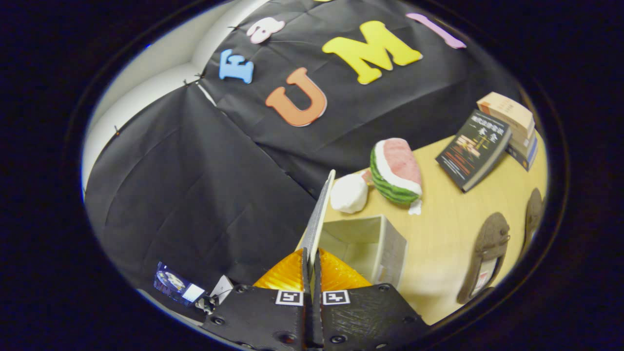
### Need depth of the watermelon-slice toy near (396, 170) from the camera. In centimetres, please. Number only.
40.0

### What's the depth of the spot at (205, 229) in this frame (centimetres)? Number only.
71.7

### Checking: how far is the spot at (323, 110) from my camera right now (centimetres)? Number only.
70.6

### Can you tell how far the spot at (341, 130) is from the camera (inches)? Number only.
29.3

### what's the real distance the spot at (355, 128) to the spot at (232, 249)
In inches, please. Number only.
41.8

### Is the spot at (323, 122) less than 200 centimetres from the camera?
Yes.

